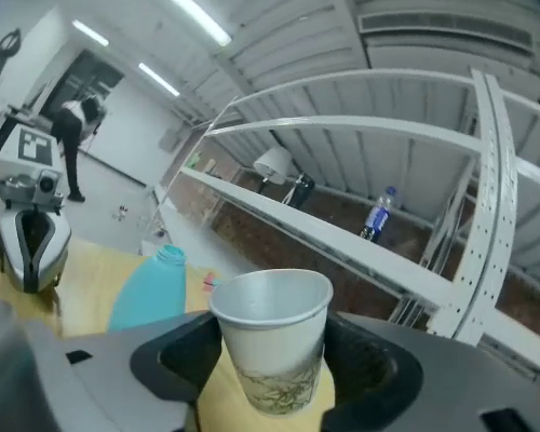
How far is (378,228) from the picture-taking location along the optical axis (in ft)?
1.394

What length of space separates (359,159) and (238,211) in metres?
1.304

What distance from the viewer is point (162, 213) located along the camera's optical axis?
1.251 meters

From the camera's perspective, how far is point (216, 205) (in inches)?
75.36

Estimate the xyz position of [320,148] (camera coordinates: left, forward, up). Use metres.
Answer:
(-0.259, 0.810, 0.355)

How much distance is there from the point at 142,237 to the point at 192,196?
107.4 centimetres

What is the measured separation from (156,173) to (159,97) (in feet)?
7.974

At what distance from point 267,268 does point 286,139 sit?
90.9 cm

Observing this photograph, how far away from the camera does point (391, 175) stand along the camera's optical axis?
632 millimetres

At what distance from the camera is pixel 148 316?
10.6cm

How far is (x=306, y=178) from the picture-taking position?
66.6cm

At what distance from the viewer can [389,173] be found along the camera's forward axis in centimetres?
63.2

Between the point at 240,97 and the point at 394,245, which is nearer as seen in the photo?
the point at 394,245

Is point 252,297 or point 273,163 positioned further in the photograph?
point 273,163

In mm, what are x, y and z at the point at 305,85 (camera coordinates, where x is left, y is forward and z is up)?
(-215, 890, 828)

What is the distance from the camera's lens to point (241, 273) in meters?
0.906

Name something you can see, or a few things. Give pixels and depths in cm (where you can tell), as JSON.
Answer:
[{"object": "cup", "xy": [271, 332]}, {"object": "container", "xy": [152, 289], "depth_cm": 11.2}]

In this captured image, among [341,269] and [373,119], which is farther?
[341,269]
